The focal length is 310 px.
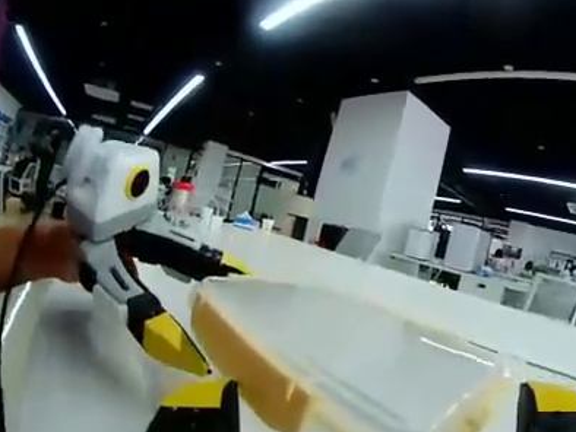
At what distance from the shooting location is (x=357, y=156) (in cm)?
352.0

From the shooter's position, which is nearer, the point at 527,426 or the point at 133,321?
the point at 527,426

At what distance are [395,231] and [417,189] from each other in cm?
60.9

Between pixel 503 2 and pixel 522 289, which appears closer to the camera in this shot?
pixel 503 2

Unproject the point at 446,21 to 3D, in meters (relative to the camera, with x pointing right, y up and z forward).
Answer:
(1.184, 1.746, 2.017)

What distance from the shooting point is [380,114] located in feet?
11.107

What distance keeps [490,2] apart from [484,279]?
2.323 metres

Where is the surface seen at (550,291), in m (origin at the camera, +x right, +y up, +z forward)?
(1.751, -0.484, 1.489)

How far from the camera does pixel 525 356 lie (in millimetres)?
356

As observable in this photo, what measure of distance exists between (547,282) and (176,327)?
7.465 feet

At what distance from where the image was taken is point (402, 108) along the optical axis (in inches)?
124.21

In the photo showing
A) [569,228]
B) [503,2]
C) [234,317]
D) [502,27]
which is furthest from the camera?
[569,228]

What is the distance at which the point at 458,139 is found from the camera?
158.17 inches

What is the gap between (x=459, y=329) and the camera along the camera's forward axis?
0.498m

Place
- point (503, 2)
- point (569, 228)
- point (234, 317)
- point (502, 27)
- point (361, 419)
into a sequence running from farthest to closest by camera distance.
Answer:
point (569, 228) > point (502, 27) > point (503, 2) > point (234, 317) > point (361, 419)

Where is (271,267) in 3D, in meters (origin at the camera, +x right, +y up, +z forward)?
(-0.046, -0.133, 0.799)

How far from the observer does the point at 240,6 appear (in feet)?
8.793

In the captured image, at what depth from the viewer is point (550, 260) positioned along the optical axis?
12.812ft

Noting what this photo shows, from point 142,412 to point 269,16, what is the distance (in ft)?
10.095

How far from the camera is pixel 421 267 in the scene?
2.898 m

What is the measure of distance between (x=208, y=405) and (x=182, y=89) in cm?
552.4

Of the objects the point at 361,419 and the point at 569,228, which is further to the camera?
the point at 569,228

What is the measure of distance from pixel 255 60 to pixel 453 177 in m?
3.689
